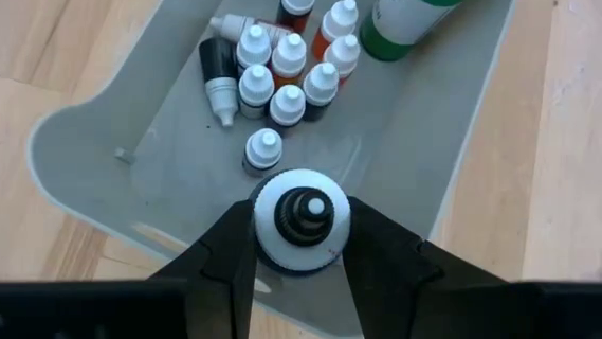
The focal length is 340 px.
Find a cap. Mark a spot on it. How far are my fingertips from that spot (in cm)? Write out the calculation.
Where the fingertips would meet: pixel (297, 211), depth ≈ 10.9 cm
Cap: pixel (321, 82), depth ≈ 16.5 cm
Ahead = object depth − fingertip depth = 16.5 − 10.9 = 5.6 cm
Right of the fingertips ≈ 1.7 cm
Down from the fingertips ≈ -5.3 cm
Distance = √(ahead² + right² + down²) = √(5.6² + 1.7² + (-5.3)²) = 7.9 cm
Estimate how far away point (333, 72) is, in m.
0.16
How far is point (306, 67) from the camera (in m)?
0.20
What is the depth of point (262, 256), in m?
0.10
